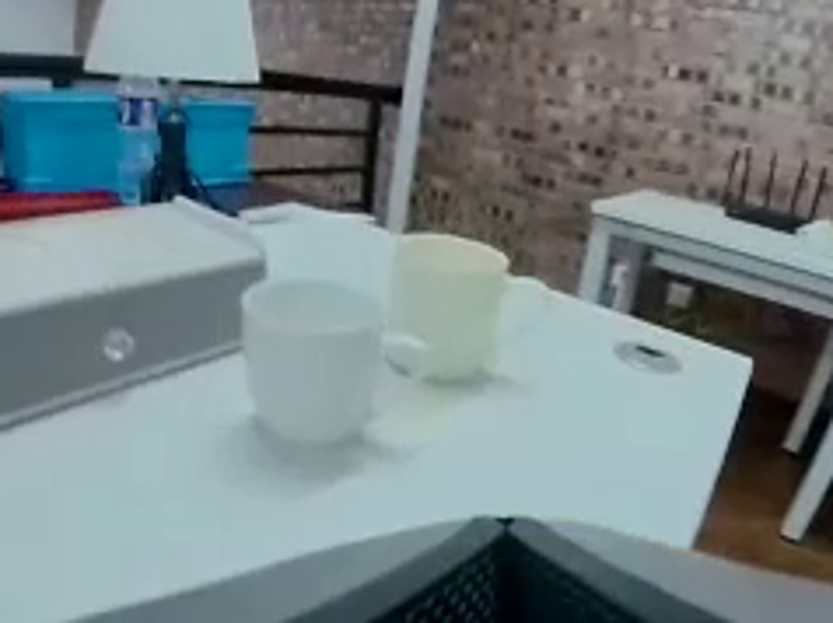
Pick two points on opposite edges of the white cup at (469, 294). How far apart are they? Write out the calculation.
Physical span ≈ 11.1 cm
Edge pixels: (469, 239), (469, 376)
Span in the image = 376 - 239 = 137 px
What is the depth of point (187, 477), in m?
0.24
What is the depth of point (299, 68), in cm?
297.8
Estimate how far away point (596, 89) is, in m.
2.10
